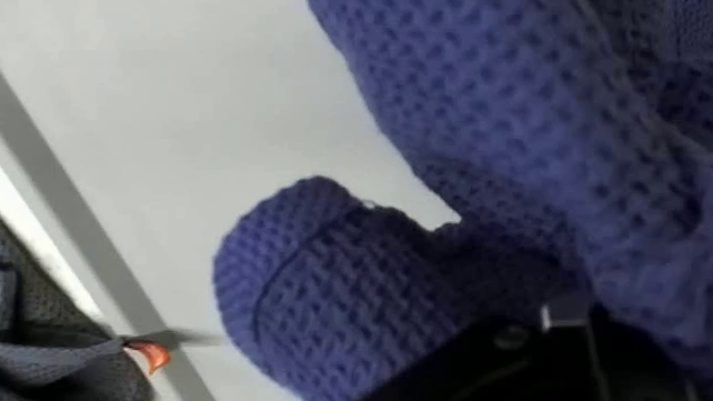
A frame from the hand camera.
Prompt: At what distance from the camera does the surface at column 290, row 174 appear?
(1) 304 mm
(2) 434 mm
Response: 2

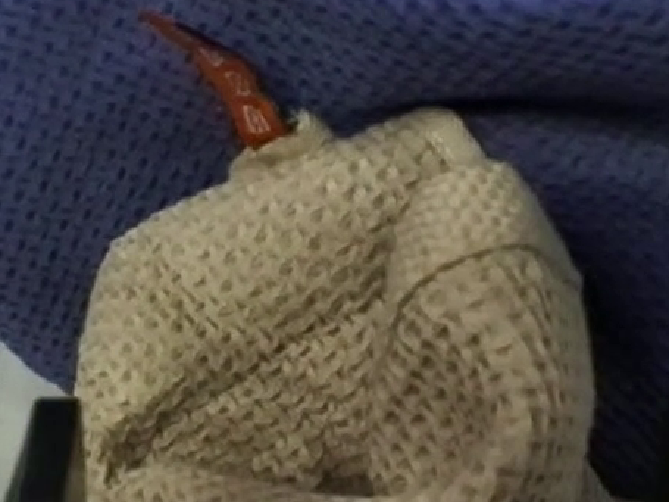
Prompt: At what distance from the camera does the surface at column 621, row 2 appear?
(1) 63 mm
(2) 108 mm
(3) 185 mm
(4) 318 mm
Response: 3

